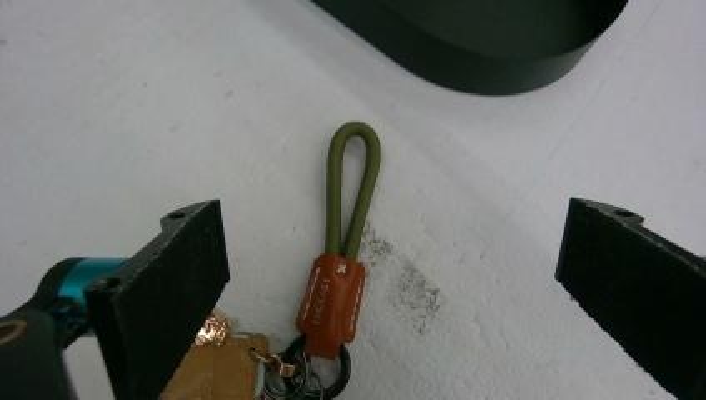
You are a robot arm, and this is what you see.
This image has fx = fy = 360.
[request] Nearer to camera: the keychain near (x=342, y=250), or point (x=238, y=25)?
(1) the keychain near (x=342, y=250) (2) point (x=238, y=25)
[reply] 1
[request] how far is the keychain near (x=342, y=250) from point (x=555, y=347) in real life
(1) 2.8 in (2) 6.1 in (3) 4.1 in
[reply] 3
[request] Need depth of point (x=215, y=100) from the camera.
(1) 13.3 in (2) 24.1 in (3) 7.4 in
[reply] 3
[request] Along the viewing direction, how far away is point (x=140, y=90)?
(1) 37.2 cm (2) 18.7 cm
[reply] 2
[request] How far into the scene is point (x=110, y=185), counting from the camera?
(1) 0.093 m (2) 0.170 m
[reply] 2
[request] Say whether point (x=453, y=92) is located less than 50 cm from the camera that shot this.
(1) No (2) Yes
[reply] 2
